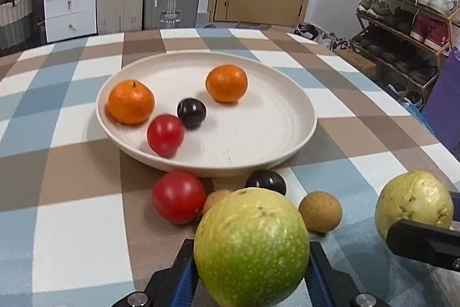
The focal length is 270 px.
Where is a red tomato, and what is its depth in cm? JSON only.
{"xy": [164, 135], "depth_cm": 22.7}
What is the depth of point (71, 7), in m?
1.368
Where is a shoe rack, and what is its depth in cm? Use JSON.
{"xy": [411, 17], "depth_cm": 148.2}
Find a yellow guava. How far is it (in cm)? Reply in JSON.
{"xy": [414, 205], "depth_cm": 15.0}
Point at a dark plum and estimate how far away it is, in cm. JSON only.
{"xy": [191, 113], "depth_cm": 26.5}
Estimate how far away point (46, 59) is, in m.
0.358
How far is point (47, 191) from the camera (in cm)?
19.4
